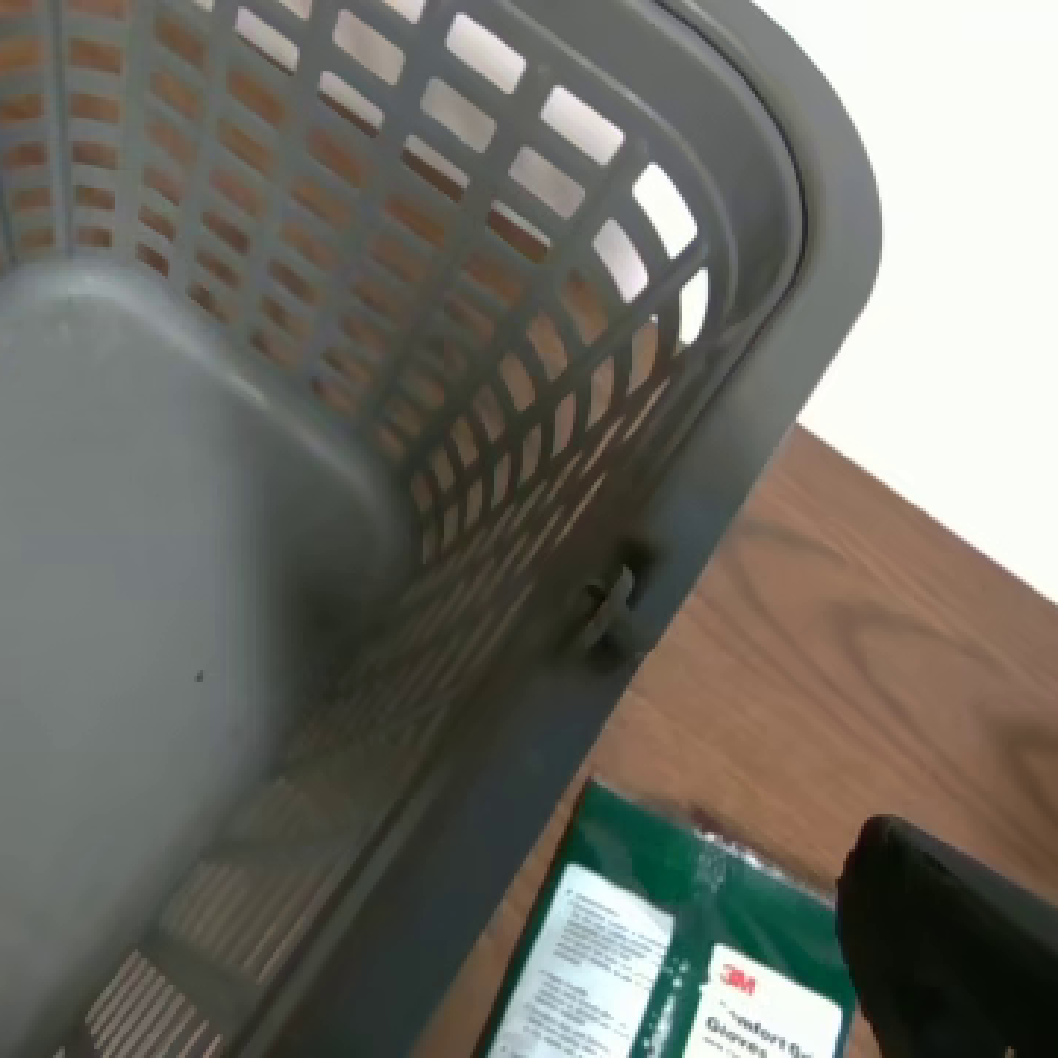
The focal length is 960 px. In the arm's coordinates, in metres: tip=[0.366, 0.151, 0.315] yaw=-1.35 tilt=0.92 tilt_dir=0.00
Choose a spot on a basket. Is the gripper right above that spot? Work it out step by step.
Basket: at (750, 207)
Going straight down, the gripper lands at: (173, 937)
Error right in the image ≈ 0.107 m
Error up in the image ≈ 0.166 m
Image right, in the arm's axes = (cos(yaw), sin(yaw)) = (cos(-1.35), sin(-1.35)) = (0.219, -0.976)
Image up, in the arm's axes = (-sin(yaw), cos(yaw)) = (0.976, 0.219)
Move = error right * image right + error up * image up = 0.107 * (0.219, -0.976) + 0.166 * (0.976, 0.219) = (0.185, -0.068) m
Goal = tip + move = (0.366, 0.151) + (0.185, -0.068) = (0.551, 0.083) m
Length of the move = sqrt(0.185^2 + (-0.068)^2) = 0.197 m
Lined up (within 0.02 m)? 0.197 >= 0.02, so no
